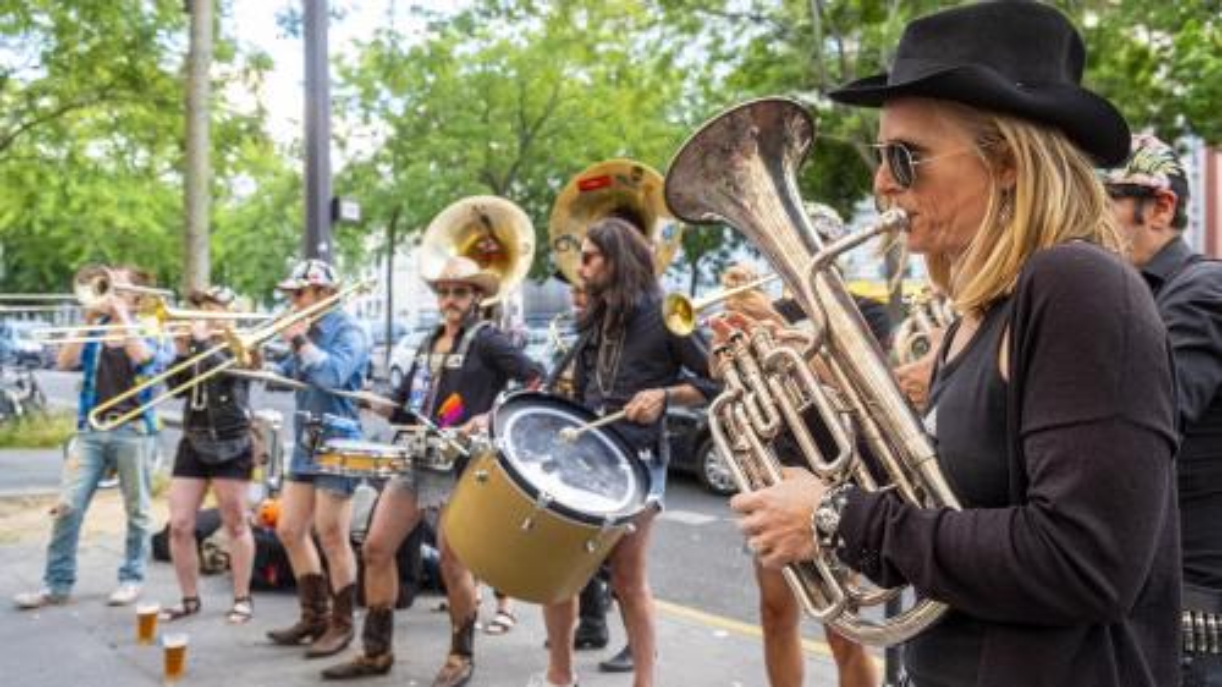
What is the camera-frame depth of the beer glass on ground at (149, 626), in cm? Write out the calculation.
Opposite edges: (147, 604), (147, 644)
True size across the line of sight ≈ 17.7 cm
Size in the image = 644 - 604 = 40 px
Focal length ≈ 1070 px
Depth = focal length × true size / size in the image = 1070 × 17.7 / 40 = 473.5 cm
